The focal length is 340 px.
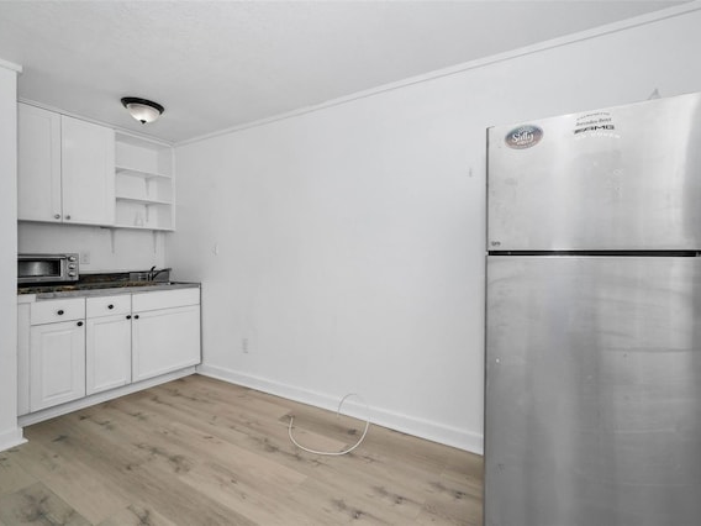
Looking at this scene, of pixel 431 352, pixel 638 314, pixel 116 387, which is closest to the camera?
pixel 638 314

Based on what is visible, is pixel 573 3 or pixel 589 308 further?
pixel 573 3

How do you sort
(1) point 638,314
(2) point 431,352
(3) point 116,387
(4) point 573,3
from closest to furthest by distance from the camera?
(1) point 638,314
(4) point 573,3
(2) point 431,352
(3) point 116,387

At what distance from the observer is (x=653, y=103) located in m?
1.00

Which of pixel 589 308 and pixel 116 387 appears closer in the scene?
pixel 589 308

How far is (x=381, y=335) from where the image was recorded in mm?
2415

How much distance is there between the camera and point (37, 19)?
1810 millimetres

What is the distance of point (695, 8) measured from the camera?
1.50 metres

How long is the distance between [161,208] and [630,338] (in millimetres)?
4128

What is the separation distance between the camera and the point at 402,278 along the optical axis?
2.32m

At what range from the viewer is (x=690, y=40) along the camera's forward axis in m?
1.53

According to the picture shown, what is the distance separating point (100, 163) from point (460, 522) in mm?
3757

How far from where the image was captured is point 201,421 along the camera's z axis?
2.49 m

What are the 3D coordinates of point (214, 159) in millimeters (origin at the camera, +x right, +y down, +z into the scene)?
(-1336, -1019, 3412)

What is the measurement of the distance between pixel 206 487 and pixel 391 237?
1.79 metres

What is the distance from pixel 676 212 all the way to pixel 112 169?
3899 millimetres

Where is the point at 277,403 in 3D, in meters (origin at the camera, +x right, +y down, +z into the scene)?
(-0.59, 1.15, 2.81)

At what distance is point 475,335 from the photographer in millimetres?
2051

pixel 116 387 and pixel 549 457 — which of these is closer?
pixel 549 457

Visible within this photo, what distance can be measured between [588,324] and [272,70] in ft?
7.42

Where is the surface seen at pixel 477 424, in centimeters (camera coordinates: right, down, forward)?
(79, 99, 204)

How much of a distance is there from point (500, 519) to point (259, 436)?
5.22ft

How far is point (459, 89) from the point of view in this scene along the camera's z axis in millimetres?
2108
